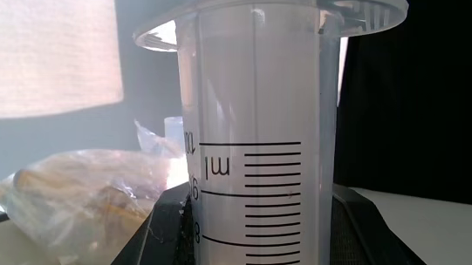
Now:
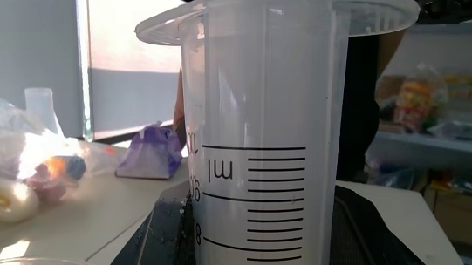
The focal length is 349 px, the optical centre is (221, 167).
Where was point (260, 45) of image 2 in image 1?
moved
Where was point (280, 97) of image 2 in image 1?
moved
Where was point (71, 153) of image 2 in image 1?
hidden
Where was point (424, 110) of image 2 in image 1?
out of view
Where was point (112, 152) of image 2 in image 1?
hidden
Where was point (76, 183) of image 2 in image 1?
hidden
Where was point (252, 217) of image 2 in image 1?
moved
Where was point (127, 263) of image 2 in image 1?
on the gripper
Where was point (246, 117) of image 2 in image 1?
moved
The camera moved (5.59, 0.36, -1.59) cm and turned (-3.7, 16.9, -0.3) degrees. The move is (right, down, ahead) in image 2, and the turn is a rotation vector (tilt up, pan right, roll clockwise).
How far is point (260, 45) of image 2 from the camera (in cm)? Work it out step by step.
In image 1: it moved, so can't triangulate
Depth by eye ≈ 6.8 cm
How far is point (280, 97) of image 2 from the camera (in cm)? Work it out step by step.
In image 1: it moved, so can't triangulate
Depth by eye ≈ 7.0 cm
